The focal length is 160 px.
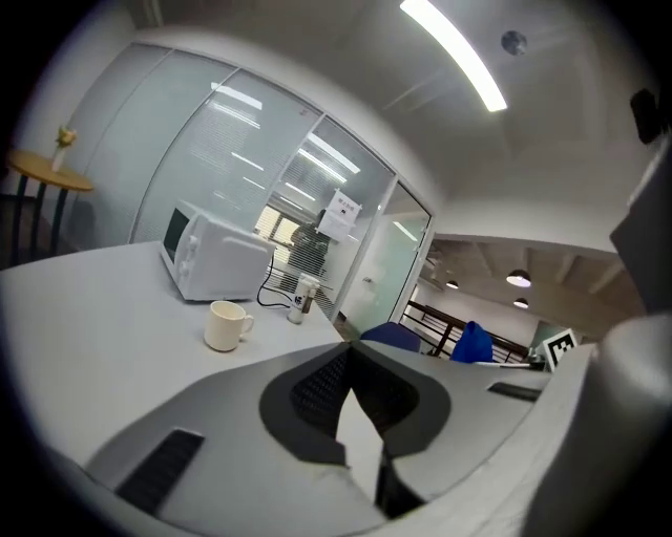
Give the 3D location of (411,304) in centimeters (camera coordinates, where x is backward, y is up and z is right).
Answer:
(-220.4, -59.6, 98.4)

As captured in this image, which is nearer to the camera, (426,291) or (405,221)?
(405,221)

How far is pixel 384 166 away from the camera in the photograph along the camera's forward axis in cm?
166.9

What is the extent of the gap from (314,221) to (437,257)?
443.3 centimetres

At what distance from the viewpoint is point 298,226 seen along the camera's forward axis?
138.4cm

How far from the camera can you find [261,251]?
1.738 ft

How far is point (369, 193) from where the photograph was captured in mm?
1644

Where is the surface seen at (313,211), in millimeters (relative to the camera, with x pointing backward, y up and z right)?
(-1413, 497, -289)

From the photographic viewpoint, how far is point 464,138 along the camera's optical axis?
5.386 ft

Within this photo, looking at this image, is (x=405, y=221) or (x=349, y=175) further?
(x=405, y=221)

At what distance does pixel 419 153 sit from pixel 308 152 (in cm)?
164.6

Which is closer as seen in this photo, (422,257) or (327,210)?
(327,210)

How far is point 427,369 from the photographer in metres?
0.063

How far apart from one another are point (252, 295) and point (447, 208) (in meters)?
2.872

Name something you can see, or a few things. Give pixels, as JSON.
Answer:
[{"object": "white table", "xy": [89, 315]}]

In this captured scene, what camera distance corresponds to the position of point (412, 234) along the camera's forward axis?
86.77 inches

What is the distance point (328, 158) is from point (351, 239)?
850 millimetres

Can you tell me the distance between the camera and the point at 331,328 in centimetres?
68.6
